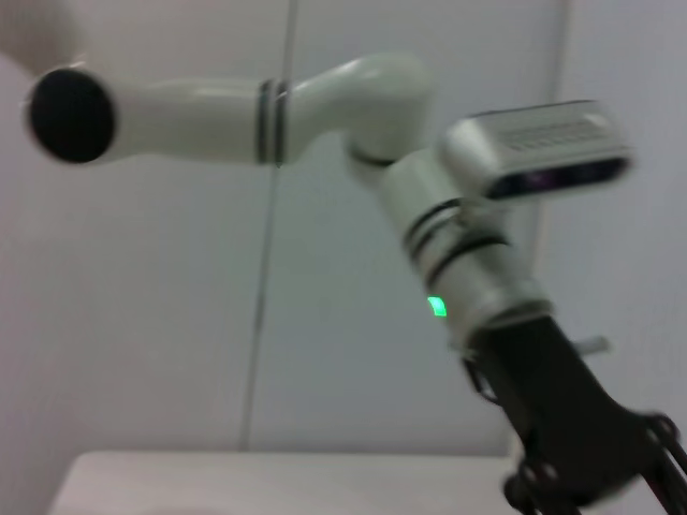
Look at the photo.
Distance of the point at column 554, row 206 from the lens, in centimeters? Around 82.0 centimeters
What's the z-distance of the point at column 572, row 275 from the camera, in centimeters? Around 77.4 centimeters
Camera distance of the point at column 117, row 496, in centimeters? Around 59.3 centimeters
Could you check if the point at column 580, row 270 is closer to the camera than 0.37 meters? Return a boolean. False
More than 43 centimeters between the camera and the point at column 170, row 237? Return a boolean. True
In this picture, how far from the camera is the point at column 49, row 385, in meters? Around 0.694 meters
